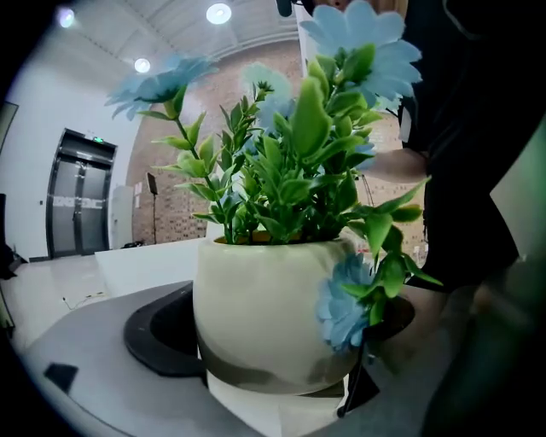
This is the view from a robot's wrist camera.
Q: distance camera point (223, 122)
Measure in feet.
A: approx. 6.3 feet
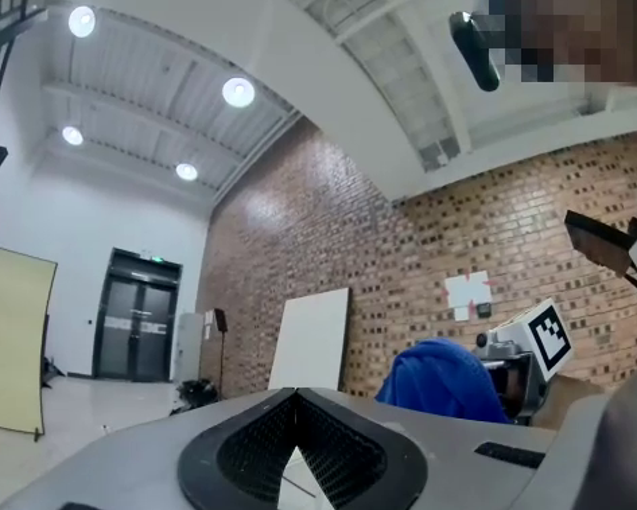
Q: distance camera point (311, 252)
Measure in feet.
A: approx. 8.5 feet
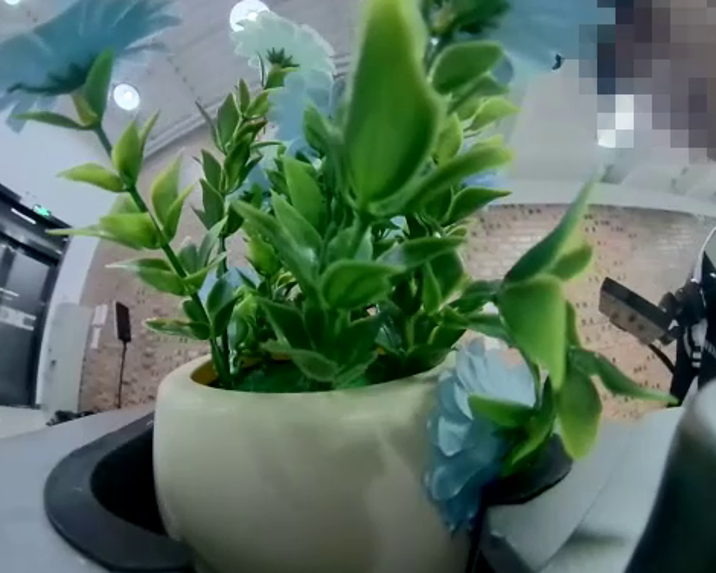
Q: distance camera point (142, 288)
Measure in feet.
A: approx. 7.1 feet
